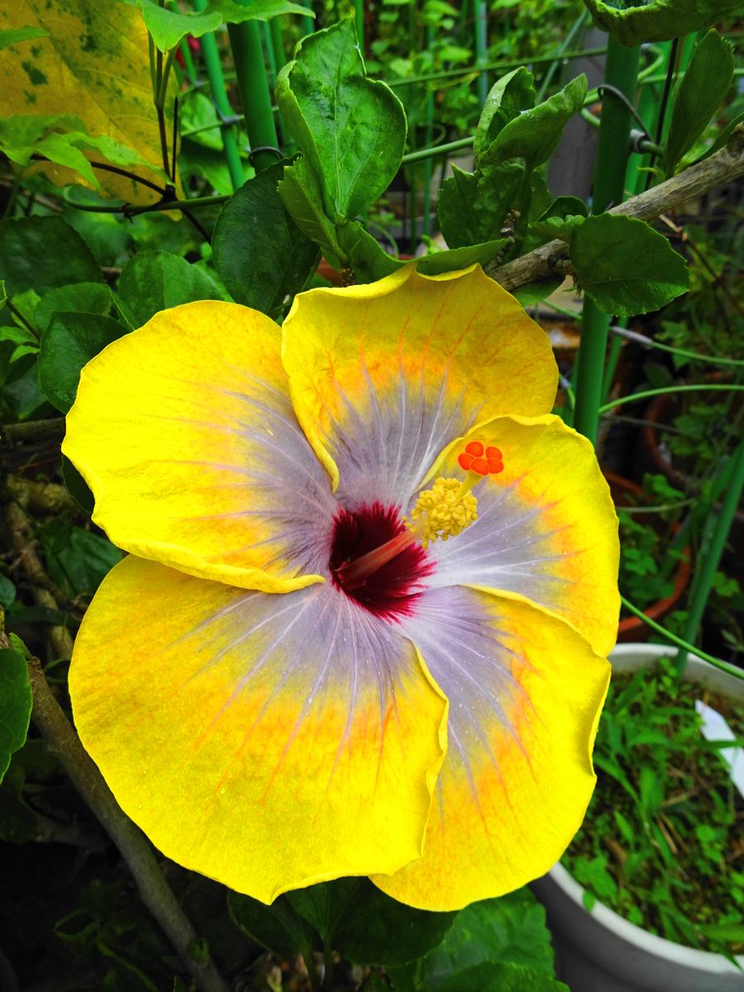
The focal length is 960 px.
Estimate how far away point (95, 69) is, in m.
0.313
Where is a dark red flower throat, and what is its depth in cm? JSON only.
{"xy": [388, 577], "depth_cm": 29.4}
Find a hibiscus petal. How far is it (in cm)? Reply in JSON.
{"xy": [257, 726], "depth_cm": 22.7}
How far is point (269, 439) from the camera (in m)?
0.249
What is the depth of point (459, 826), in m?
0.244
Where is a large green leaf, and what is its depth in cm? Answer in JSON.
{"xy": [342, 119], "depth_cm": 25.2}
